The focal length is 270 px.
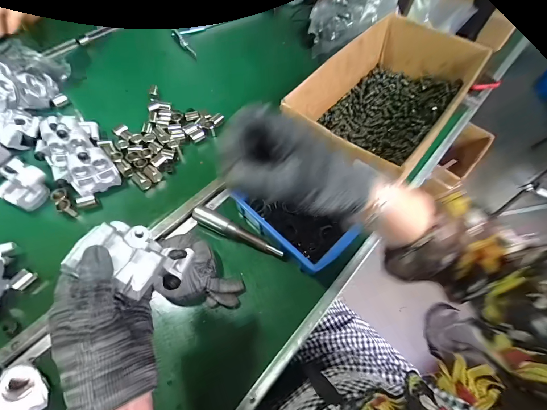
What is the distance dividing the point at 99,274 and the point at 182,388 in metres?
0.24

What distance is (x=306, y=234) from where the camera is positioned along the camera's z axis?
1.416 feet

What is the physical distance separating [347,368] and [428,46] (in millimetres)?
667

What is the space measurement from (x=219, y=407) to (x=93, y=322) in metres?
0.25

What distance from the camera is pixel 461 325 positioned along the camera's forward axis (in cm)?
20.6

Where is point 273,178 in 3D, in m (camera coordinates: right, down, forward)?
(0.000, -0.020, 0.203)

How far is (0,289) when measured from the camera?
38.2 cm

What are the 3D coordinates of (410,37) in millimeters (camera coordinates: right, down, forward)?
(304, -372, 598)

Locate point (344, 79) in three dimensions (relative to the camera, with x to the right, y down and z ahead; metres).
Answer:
(0.152, -0.271, 0.577)

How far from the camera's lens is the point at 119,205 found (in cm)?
49.8

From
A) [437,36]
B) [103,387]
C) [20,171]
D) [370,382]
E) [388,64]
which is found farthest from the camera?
[388,64]

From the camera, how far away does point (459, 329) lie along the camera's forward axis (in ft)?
0.68

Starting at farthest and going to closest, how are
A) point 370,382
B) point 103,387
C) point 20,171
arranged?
point 20,171
point 370,382
point 103,387

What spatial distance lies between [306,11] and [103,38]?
60.9 cm

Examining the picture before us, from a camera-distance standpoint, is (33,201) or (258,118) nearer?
(258,118)

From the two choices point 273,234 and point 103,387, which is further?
point 273,234

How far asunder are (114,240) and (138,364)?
109mm

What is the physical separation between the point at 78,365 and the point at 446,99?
27.98 inches

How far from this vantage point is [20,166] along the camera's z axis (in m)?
0.45

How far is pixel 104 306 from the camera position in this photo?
7.97 inches

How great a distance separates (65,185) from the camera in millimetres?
478

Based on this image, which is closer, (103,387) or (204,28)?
(103,387)

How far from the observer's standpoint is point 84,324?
0.19m
